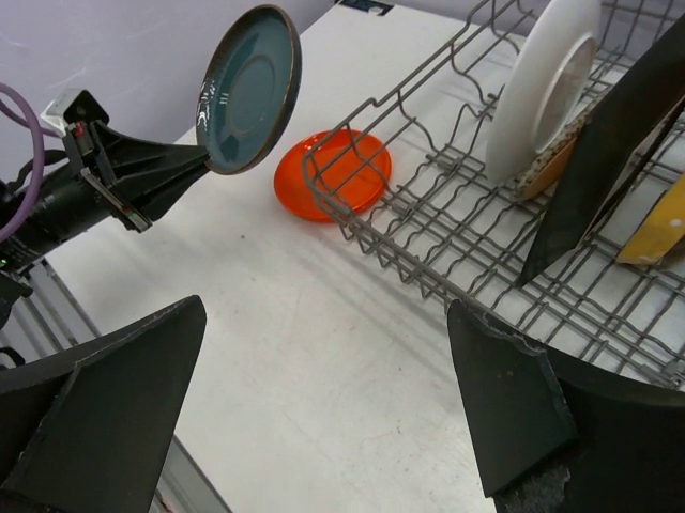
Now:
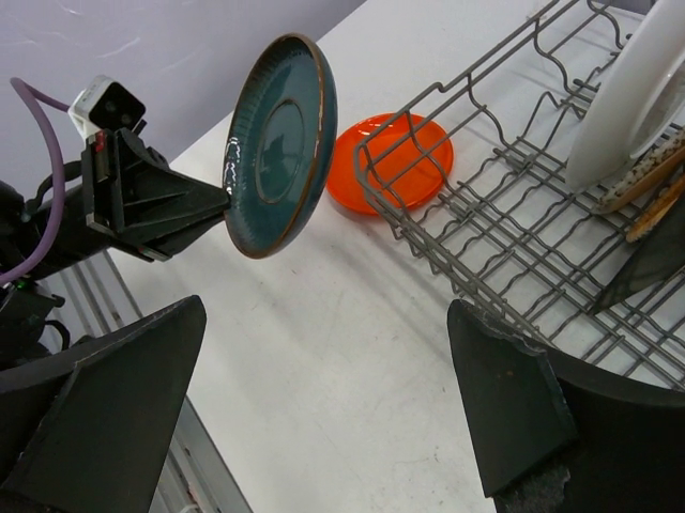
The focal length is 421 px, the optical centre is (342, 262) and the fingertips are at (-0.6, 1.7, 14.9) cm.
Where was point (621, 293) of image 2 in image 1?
[540, 266]
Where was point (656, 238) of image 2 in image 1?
[557, 214]
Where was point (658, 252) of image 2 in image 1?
[565, 228]
